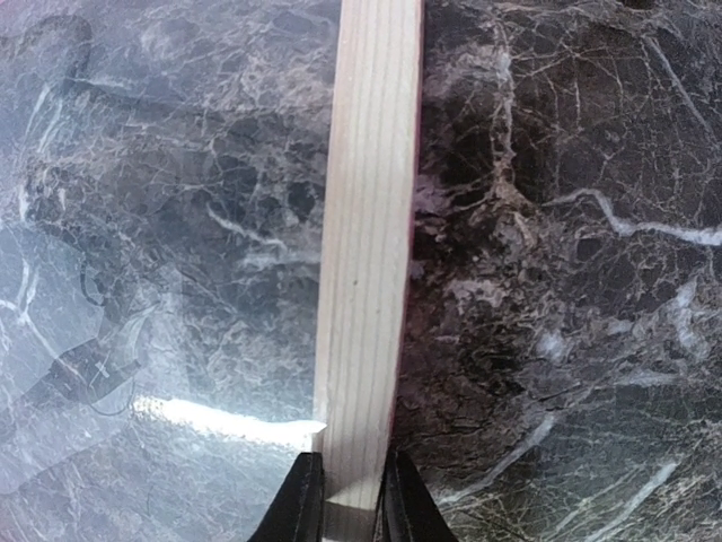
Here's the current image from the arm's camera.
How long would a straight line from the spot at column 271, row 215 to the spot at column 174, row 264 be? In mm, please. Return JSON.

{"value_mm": 35}

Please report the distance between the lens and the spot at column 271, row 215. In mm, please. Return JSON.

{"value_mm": 99}

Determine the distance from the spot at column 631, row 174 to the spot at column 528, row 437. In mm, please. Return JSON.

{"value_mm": 75}

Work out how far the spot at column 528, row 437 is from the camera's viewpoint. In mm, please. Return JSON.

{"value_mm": 92}

